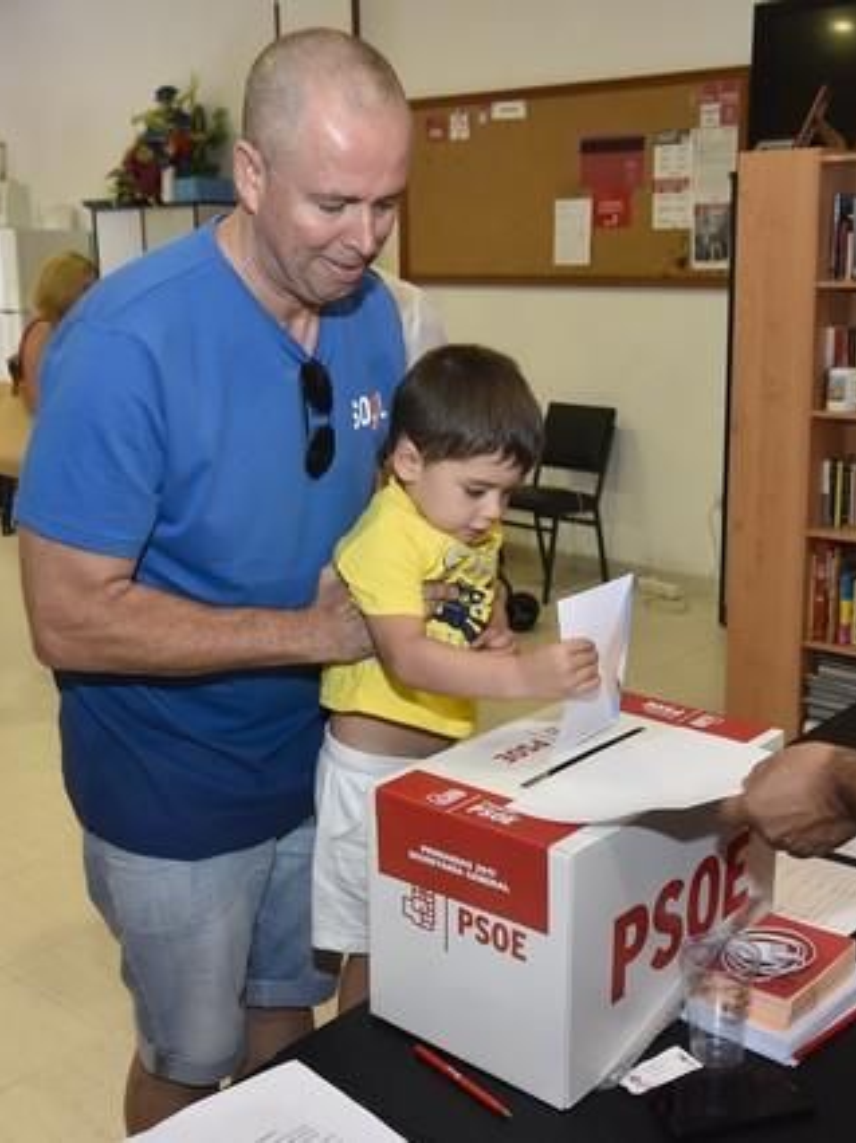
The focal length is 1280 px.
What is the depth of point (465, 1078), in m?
1.130
